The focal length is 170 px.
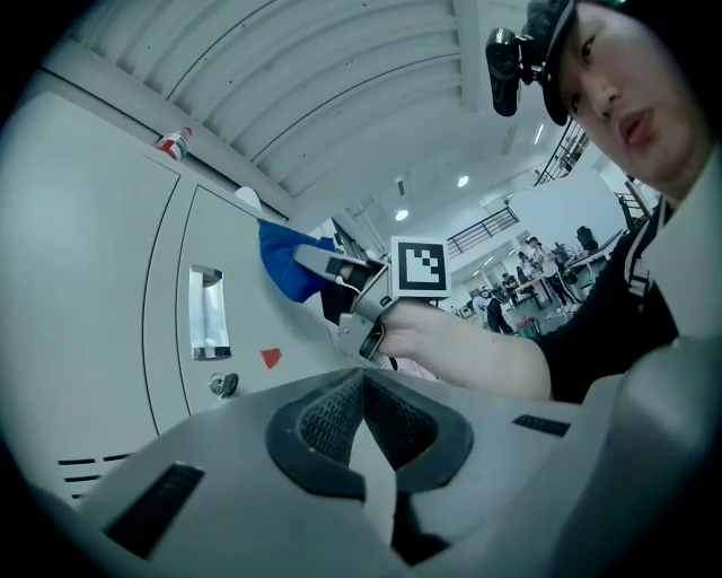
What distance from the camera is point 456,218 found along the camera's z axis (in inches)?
212.77

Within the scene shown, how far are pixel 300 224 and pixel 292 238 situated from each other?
1.352m

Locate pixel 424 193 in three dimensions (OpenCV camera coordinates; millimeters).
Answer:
(1876, -2792, 4543)

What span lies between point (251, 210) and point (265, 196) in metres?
1.093

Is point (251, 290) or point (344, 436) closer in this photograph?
point (344, 436)

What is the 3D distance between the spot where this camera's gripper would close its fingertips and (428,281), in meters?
0.100

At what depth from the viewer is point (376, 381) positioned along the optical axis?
0.294ft

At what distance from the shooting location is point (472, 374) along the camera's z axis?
154 mm

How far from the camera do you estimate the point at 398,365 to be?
3.609ft

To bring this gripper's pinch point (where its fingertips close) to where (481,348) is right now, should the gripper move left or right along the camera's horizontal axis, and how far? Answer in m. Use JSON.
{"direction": "right", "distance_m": 0.122}

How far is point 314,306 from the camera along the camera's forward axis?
0.341 metres

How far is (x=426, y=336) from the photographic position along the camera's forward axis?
0.556ft

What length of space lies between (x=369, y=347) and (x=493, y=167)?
6664mm

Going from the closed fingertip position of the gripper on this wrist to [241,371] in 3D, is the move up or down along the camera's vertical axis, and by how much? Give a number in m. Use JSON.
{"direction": "down", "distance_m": 0.037}

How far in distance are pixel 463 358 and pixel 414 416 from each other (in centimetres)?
12.9

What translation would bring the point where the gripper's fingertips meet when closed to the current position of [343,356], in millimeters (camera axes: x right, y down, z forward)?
(-47, 94, 237)

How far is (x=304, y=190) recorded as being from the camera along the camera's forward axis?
1.367 meters

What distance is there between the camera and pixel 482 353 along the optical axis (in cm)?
15.6

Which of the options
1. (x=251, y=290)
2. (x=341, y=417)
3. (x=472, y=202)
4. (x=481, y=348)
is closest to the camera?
(x=341, y=417)

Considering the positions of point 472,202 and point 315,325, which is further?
point 472,202

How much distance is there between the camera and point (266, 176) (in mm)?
1084

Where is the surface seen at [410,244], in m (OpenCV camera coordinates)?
(0.051, -0.045, 0.173)

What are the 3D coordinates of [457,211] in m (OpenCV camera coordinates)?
(3.439, -2.717, 5.371)

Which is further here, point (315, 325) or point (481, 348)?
point (315, 325)

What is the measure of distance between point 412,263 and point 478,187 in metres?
6.698

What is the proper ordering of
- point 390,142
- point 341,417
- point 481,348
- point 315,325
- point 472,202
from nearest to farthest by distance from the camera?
1. point 341,417
2. point 481,348
3. point 315,325
4. point 390,142
5. point 472,202

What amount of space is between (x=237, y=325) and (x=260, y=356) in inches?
1.78
